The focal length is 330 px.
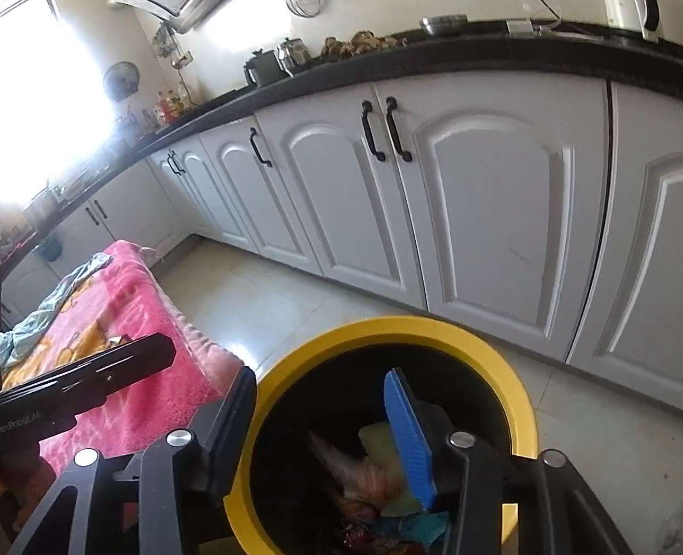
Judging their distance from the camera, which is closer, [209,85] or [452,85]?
[452,85]

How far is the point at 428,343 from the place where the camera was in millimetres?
306

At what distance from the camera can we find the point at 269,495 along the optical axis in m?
0.262

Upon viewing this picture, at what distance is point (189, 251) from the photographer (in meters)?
1.913

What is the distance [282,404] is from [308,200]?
665 mm

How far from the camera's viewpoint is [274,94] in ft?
2.118

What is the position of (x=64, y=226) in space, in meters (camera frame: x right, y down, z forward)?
(-1.508, -0.311, 1.289)

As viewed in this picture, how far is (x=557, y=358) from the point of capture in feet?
2.010

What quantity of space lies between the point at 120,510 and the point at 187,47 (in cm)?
230.3

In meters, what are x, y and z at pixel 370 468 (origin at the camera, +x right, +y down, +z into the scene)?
(0.042, 0.246, 0.369)

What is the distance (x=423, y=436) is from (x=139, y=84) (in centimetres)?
268.0

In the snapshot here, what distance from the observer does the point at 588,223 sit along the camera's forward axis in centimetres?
39.8

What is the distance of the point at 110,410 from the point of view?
27.4cm

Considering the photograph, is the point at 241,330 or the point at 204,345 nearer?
the point at 204,345

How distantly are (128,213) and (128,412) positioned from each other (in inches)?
68.23

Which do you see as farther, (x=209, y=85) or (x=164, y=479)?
(x=209, y=85)

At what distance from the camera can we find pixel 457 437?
0.248 feet

